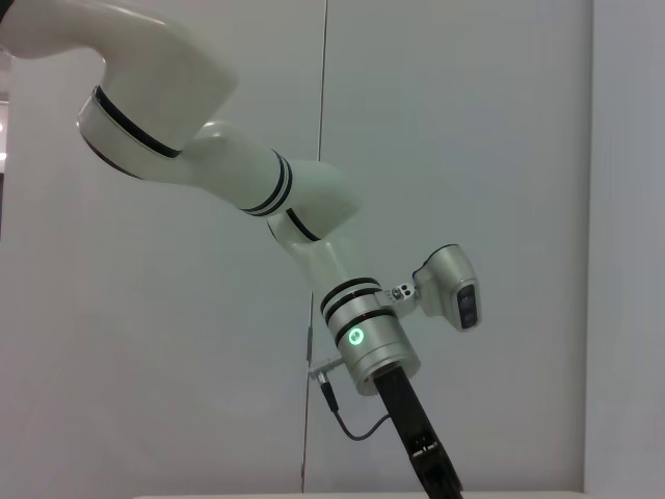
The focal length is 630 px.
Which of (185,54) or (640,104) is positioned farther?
(640,104)

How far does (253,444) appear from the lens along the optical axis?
80.5 cm

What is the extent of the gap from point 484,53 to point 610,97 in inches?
6.98

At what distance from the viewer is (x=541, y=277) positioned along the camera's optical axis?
870 mm

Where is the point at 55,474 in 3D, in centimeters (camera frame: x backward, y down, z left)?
(-77.2, 27.2, 34.5)

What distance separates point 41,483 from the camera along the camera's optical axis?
0.770 metres

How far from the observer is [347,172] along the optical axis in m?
0.829

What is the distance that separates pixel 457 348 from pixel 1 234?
0.594 meters

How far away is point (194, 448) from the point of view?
79.5 cm

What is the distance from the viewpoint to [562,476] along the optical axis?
2.857ft

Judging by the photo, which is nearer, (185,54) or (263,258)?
(185,54)

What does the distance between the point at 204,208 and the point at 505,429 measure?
499 millimetres

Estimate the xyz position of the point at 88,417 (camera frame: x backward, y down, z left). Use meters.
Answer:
(-0.779, 0.204, 0.307)

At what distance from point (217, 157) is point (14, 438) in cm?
51.6

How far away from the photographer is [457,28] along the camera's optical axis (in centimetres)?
85.4

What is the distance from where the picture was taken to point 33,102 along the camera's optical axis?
2.552ft

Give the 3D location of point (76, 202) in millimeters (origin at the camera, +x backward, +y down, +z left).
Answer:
(-782, -60, 324)

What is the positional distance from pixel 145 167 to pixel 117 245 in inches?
14.99

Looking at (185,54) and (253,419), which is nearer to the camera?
(185,54)

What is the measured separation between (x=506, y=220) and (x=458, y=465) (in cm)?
33.5

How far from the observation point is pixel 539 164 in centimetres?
87.1
